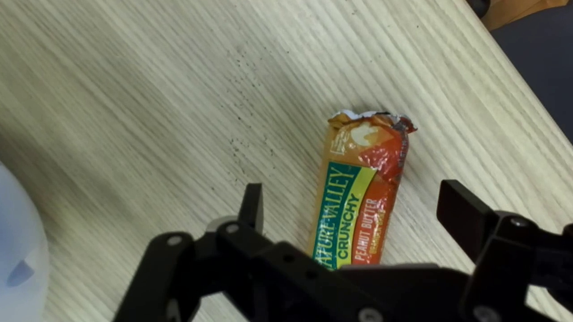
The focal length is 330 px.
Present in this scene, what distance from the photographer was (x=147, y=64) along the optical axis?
18.7 cm

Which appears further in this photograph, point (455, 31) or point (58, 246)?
point (58, 246)

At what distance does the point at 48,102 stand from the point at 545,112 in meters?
0.29

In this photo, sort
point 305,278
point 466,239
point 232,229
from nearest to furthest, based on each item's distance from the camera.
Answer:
point 305,278, point 232,229, point 466,239

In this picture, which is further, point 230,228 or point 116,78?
point 116,78

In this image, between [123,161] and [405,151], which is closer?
[405,151]

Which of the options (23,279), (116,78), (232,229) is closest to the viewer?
(232,229)

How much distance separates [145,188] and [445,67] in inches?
7.45

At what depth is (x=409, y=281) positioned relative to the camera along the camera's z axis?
9.2 centimetres

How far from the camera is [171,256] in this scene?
100 millimetres

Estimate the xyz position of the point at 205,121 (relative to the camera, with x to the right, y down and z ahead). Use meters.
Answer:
(-0.049, -0.023, 0.192)

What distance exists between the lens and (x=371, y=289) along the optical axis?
0.09 metres

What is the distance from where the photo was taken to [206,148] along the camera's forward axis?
0.640 ft

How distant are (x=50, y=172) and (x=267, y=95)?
0.14 metres

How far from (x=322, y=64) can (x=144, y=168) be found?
12.2cm

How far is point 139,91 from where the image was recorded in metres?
0.19

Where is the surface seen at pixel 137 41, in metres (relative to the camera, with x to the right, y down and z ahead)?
(-0.085, -0.067, 0.184)

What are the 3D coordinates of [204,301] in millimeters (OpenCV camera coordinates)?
(-55, 92, 216)

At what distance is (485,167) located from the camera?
19.4 centimetres

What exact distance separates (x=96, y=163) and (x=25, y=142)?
4.3 centimetres

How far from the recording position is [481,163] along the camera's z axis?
19.4 centimetres

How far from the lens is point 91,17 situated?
0.18m
